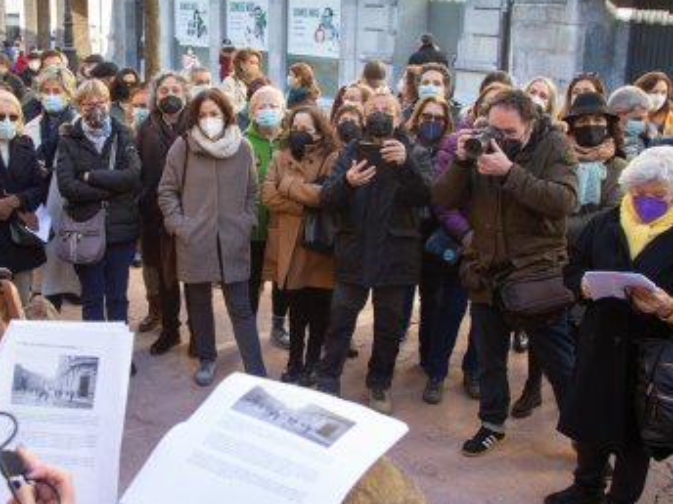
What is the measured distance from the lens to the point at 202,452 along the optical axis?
1836mm

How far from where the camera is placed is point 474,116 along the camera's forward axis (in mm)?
6146

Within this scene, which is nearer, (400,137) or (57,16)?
(400,137)

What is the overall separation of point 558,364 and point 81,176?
294 cm

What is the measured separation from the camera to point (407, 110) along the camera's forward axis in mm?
7844

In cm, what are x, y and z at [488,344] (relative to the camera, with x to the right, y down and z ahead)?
(78, 48, 492)

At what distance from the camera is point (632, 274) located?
12.3ft

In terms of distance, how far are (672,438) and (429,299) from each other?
7.27 ft

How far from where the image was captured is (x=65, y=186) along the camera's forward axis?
5437mm

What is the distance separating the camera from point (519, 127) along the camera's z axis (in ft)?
15.1

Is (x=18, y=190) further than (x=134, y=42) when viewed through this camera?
No

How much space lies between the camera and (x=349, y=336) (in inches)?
212

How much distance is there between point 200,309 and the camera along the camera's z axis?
18.6 ft

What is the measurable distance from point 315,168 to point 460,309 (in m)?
1.23

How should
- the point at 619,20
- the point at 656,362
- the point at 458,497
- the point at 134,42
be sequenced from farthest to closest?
the point at 134,42 → the point at 619,20 → the point at 458,497 → the point at 656,362

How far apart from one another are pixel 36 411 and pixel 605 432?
261 centimetres

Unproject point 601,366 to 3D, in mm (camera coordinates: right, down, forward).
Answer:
(1106, 480, 4055)

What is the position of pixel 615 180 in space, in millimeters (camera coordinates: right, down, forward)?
(1554, -406, 5391)

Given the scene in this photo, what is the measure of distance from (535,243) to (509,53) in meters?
11.4

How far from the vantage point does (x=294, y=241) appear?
18.2ft

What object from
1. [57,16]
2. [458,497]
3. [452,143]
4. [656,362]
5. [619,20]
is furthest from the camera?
[57,16]

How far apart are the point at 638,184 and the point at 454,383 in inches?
94.5
